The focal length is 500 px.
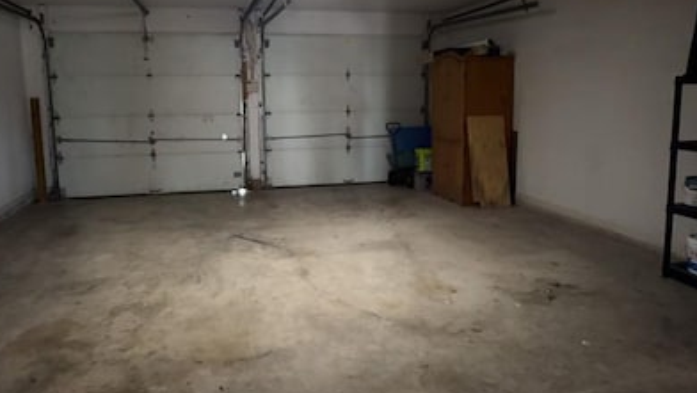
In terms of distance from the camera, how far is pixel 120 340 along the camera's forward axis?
106 inches

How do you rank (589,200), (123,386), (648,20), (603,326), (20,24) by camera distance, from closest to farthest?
(123,386) → (603,326) → (648,20) → (589,200) → (20,24)

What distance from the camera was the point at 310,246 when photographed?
4.32 meters

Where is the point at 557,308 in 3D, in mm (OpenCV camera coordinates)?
(1235, 654, 3154)

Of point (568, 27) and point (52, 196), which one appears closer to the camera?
point (568, 27)

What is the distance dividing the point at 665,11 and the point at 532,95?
173 centimetres

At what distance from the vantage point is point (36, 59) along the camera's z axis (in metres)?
5.86

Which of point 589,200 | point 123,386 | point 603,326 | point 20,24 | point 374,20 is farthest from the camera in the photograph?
point 374,20

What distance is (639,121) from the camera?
4214 mm

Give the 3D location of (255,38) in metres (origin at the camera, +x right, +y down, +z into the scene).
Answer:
(-1.25, -2.11, 6.44)

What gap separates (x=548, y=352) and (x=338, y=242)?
2.12 meters

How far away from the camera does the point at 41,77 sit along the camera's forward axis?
593 cm

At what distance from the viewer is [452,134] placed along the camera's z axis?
5872 millimetres

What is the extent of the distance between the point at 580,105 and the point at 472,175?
137 centimetres

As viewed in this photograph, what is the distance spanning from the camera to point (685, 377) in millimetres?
2444

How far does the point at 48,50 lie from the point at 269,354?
17.6 feet

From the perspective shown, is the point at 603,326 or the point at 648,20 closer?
the point at 603,326

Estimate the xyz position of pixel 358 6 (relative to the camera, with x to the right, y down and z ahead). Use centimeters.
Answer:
(12, -247, 631)

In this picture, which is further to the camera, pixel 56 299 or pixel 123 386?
pixel 56 299

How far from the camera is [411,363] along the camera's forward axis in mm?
2522

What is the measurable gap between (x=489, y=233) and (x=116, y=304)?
3.19 m

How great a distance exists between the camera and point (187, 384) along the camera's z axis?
2303mm

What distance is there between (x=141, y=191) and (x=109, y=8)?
2379 millimetres
